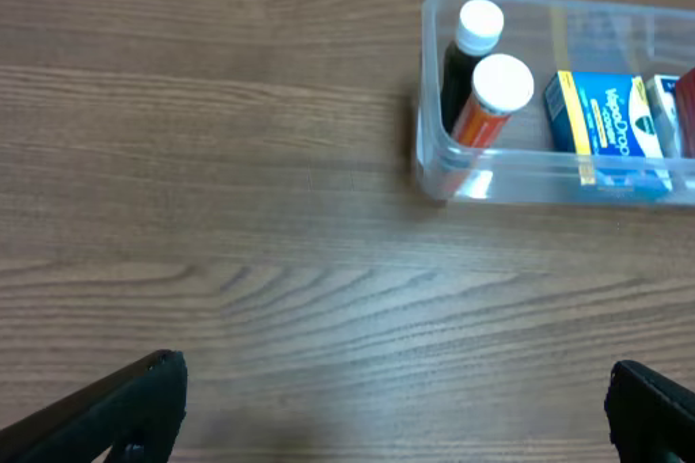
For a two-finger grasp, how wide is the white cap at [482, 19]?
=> Looks like 2.6 cm.
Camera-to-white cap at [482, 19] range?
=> Roughly 28.3 cm from the viewpoint.
